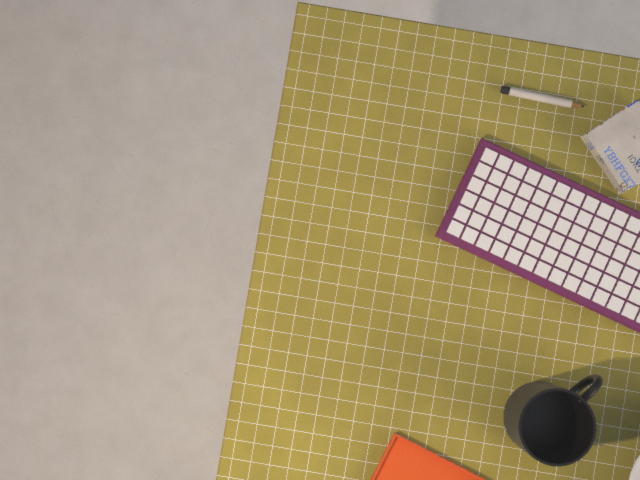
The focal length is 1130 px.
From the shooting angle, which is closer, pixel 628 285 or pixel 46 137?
pixel 628 285

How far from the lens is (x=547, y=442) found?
4.395 feet

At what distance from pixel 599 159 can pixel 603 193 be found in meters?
0.043

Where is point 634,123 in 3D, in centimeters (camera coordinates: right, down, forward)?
(37.2, -13.8, 133.5)

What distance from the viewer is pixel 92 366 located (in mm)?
1987

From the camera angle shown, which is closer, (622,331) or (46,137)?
(622,331)

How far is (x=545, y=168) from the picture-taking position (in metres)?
1.347

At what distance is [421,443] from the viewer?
1344 millimetres

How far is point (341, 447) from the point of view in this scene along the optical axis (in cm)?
134.3

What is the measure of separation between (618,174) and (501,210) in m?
0.143

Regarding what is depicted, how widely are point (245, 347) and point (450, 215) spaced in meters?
0.291

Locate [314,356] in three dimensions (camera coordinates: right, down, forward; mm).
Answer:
(-7, 139, 1349)

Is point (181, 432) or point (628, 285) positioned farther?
point (181, 432)

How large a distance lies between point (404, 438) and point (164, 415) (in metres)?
0.752

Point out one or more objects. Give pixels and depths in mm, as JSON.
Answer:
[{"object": "pen", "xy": [539, 97], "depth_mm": 1355}, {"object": "box", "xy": [618, 147], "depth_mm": 1333}]

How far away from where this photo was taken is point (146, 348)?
6.524 feet

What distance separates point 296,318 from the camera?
53.18 inches

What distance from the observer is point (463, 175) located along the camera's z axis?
1.353m
